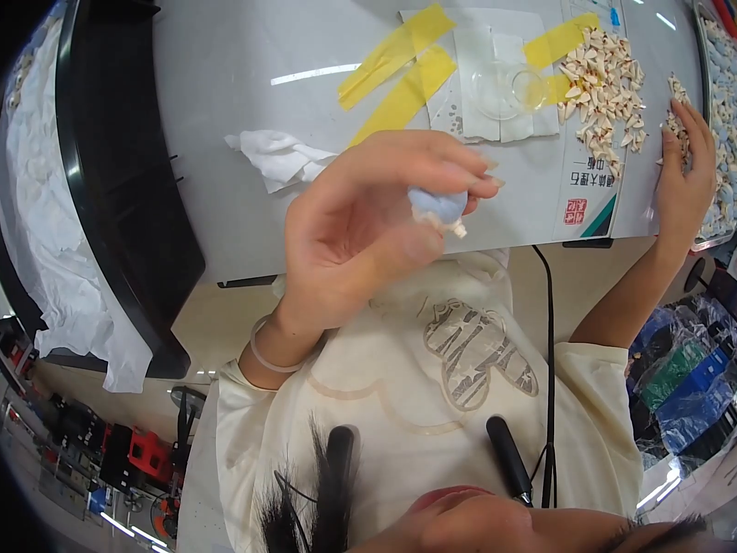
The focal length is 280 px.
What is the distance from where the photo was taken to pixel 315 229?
11.5 centimetres

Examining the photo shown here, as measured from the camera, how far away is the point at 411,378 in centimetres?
20.3

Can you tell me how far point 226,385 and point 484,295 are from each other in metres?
0.318

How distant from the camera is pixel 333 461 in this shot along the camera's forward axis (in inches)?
6.33

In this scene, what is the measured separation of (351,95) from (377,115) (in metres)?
0.019

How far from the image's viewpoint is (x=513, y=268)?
4.382 feet

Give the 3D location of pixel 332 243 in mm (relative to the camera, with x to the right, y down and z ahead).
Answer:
(-16, -15, 128)

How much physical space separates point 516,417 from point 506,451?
0.095 ft

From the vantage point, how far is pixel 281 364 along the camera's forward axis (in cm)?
23.4

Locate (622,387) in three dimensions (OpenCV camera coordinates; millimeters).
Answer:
(266, 123, 193)

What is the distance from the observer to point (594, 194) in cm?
16.5

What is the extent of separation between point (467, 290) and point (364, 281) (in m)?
0.212

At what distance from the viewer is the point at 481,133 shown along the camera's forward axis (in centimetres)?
14.1

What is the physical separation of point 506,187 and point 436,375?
0.487ft

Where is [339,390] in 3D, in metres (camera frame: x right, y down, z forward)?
(-0.023, 0.085, 0.200)

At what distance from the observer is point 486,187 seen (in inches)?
4.01

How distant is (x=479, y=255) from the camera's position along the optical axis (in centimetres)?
32.8
